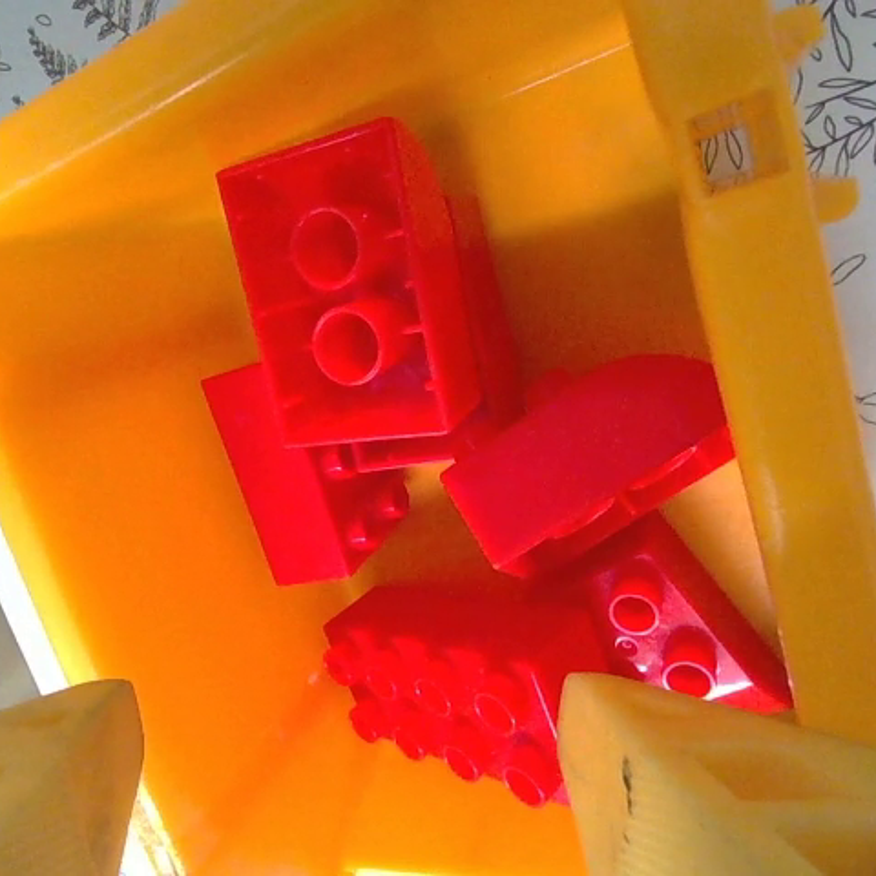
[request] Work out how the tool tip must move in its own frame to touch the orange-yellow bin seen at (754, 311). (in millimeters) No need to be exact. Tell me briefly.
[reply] Move the gripper 38 millimetres to the right, 54 millimetres up and 4 millimetres back.
